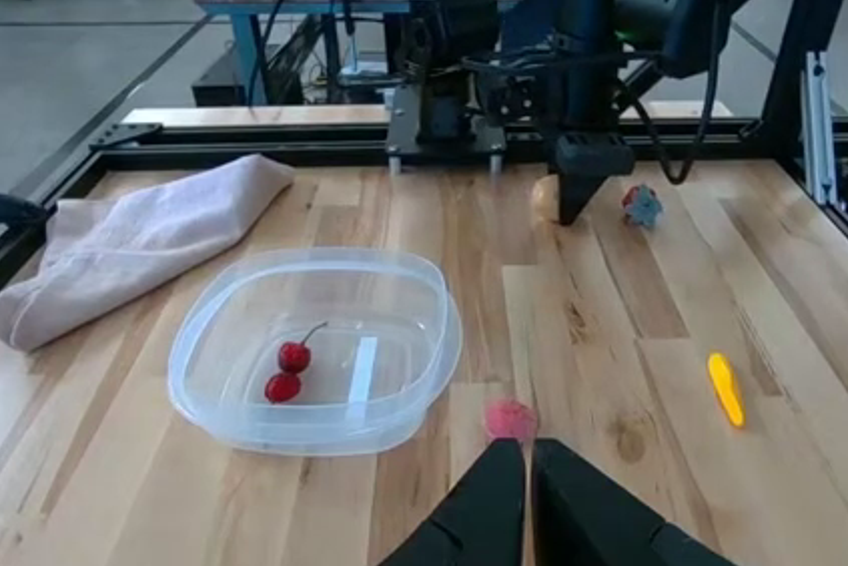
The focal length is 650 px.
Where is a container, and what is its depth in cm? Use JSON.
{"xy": [367, 292], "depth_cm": 51.9}
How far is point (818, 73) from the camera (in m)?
0.651
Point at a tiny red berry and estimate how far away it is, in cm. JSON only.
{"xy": [283, 384], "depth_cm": 42.4}
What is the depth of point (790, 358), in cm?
45.9
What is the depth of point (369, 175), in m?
0.681
